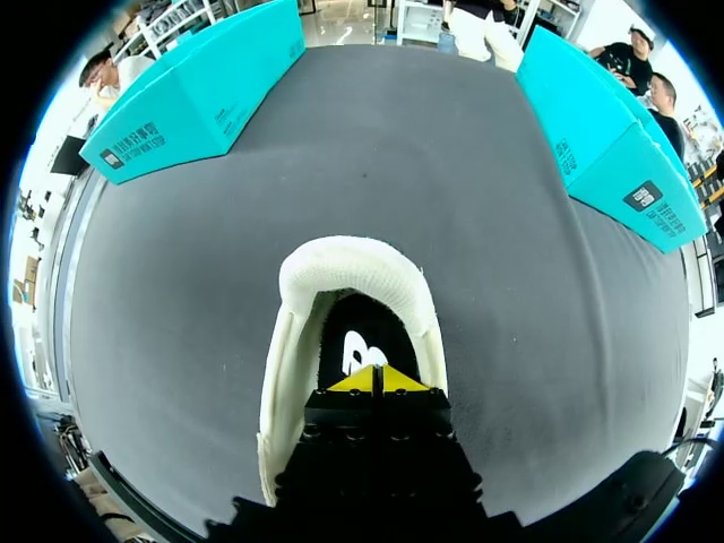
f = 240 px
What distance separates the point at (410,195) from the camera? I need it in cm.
about 19.6 centimeters
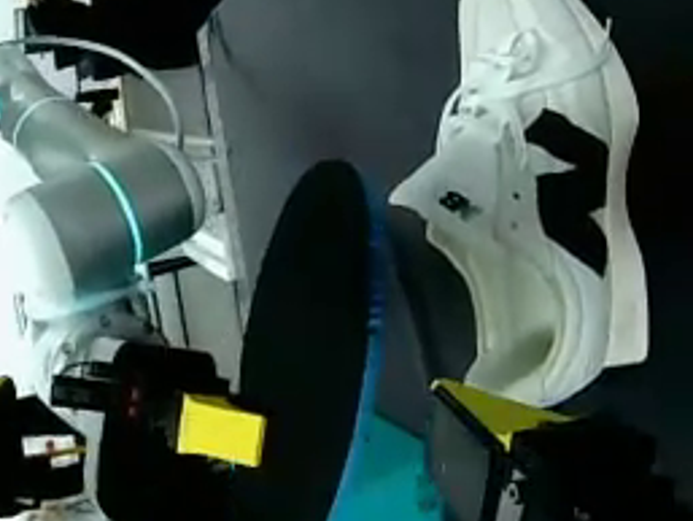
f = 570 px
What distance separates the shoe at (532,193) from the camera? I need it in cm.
about 30.9 centimeters
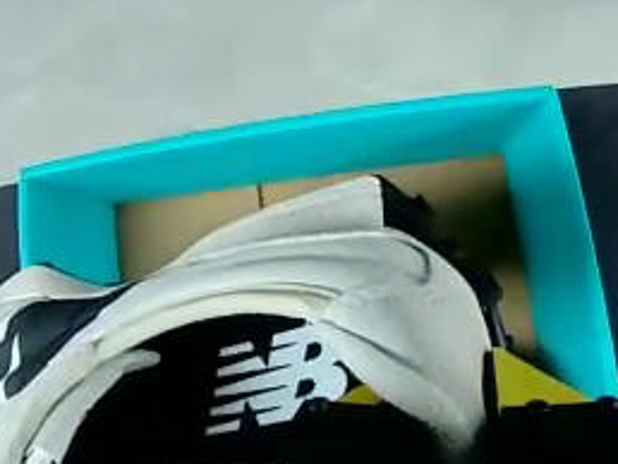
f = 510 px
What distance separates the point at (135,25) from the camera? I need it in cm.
about 137.1 centimeters
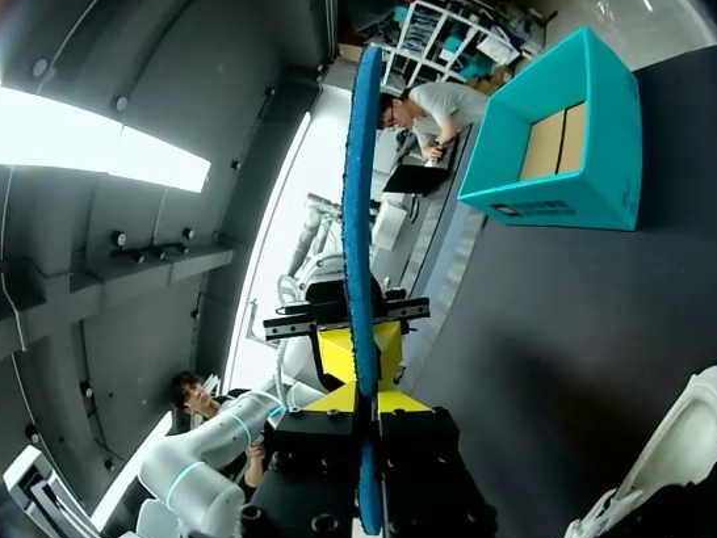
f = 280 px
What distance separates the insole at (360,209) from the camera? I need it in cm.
about 8.9 centimeters
